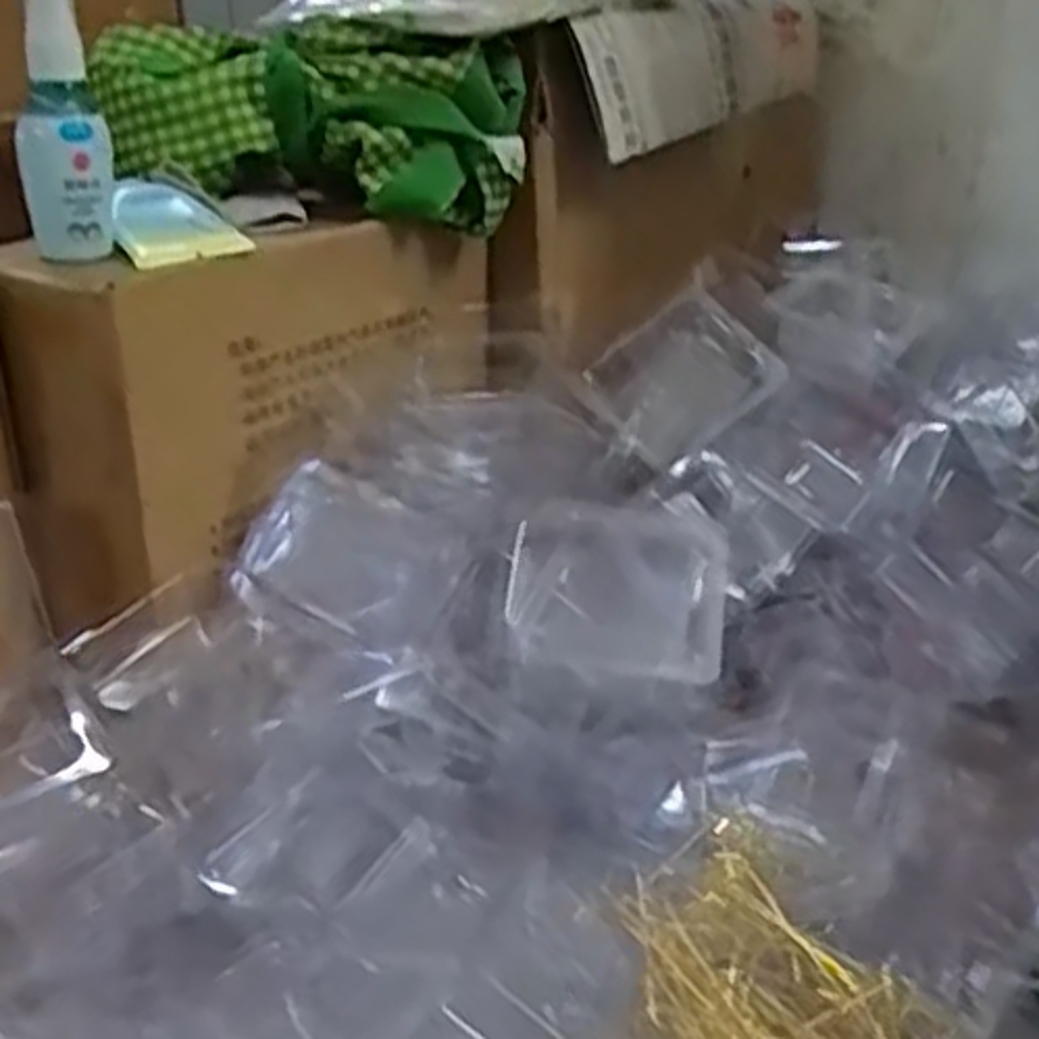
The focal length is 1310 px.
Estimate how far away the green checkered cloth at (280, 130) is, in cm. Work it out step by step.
Opposite edges: (95, 97), (523, 141)
Real size ~ 22.2 cm
Size in the image = sqrt((523 - 95)**2 + (141 - 97)**2) = 430 px
Depth = focal length * real size / size in the image = 1310 * 22.2 / 430 = 67.6 cm
